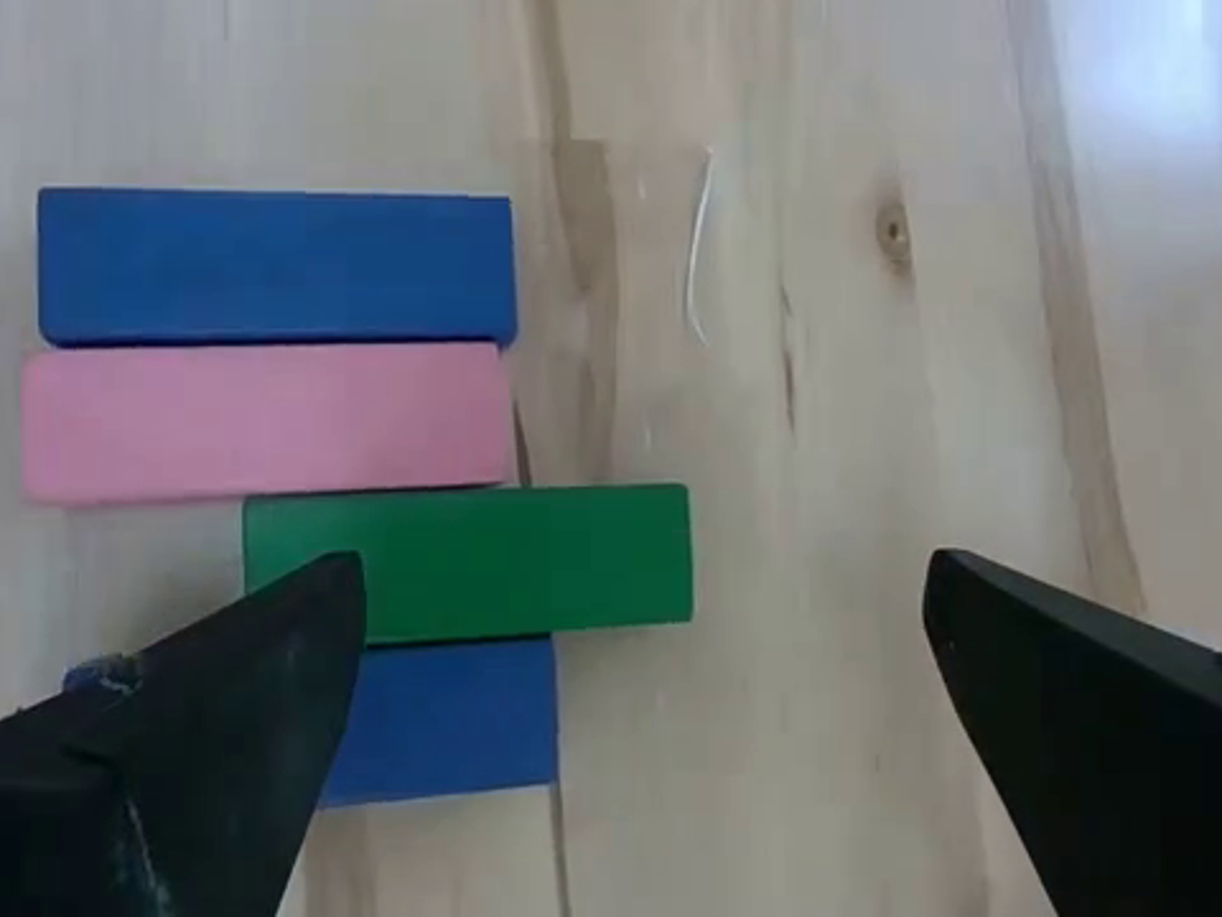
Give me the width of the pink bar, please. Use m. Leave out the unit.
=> 0.023
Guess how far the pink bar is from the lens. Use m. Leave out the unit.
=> 0.129
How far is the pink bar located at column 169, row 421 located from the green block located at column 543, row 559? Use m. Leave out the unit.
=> 0.063
